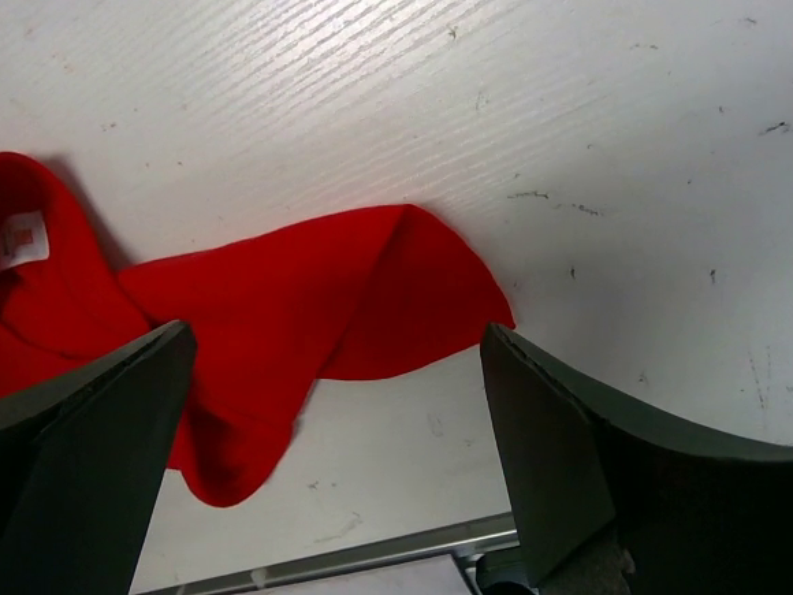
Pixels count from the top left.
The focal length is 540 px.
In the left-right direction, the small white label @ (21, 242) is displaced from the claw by 15.9 centimetres left.
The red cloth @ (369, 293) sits 7.8 centimetres from the gripper's fingertips.
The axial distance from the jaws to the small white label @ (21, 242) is 9.4 centimetres.
